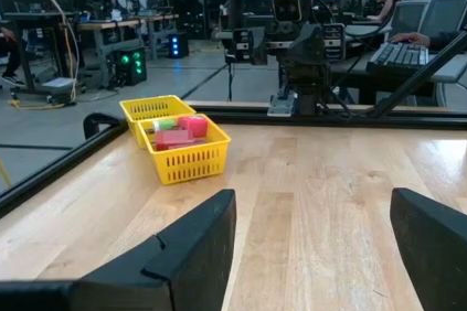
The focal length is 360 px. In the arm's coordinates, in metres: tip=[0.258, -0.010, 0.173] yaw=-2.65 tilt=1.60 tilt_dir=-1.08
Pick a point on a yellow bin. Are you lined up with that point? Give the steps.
Yellow bin: at (186, 163)
Where the gripper would land, going straight down: below the picture
Error right in the picture: about -0.137 m
Error up in the picture: about 0.361 m
Picture right, in the arm's axes = (cos(yaw), sin(yaw)) = (cos(-2.65), sin(-2.65)) = (-0.882, -0.472)
Picture up, in the arm's axes = (-sin(yaw), cos(yaw)) = (0.472, -0.882)
Move = error right * picture right + error up * picture up = -0.137 * (-0.882, -0.472) + 0.361 * (0.472, -0.882) = (0.291, -0.254) m
New position = tip + move = (0.258, -0.010) + (0.291, -0.254) = (0.549, -0.264) m
Length of the move = sqrt(0.291^2 + (-0.254)^2) = 0.386 m
Lined up (within 0.02 m)? 0.386 >= 0.02, so no
